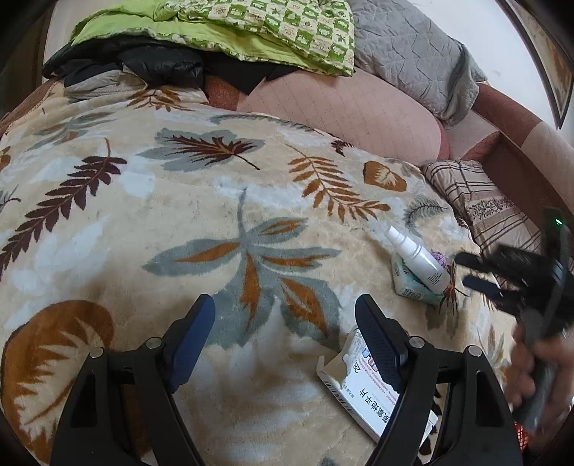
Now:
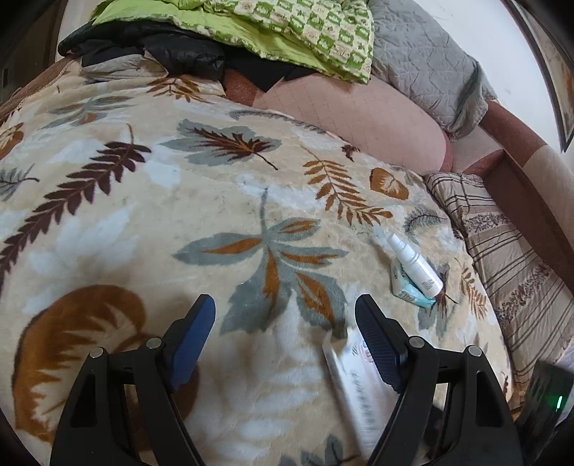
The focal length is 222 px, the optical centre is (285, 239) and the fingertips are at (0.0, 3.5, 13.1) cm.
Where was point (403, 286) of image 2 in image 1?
[406, 283]
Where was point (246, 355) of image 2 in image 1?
[221, 373]
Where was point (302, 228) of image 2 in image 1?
[286, 229]
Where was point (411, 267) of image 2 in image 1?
[414, 261]
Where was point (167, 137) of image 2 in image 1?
[144, 148]
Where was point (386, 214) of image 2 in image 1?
[383, 207]
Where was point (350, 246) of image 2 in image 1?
[343, 244]
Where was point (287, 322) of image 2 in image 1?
[270, 334]
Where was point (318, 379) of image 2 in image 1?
[308, 397]
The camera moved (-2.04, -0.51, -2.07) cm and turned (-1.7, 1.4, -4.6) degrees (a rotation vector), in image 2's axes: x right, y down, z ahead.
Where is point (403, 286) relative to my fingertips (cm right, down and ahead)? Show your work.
Same point in image 1: (406, 283)
Lens distortion: too large to triangulate
Estimated depth: about 23.4 cm
Right of the camera: about 14.0 cm
Down from the camera: about 5.7 cm
Offset = (right, down, depth) - fingertips = (14.0, 5.7, 23.4) - (0.0, 3.5, 13.1) = (14.0, 2.2, 10.3) cm
Between the fingers? no
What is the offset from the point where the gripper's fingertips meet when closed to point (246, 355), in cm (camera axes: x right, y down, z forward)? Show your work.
Same point in image 1: (221, 373)
Lens distortion: too large to triangulate
Estimated depth: about 13.3 cm
Right of the camera: about -2.7 cm
Down from the camera: about 7.8 cm
Offset = (right, down, depth) - fingertips = (-2.7, 7.8, 13.3) - (0.0, 3.5, 13.1) = (-2.7, 4.3, 0.2) cm
Between the fingers? no
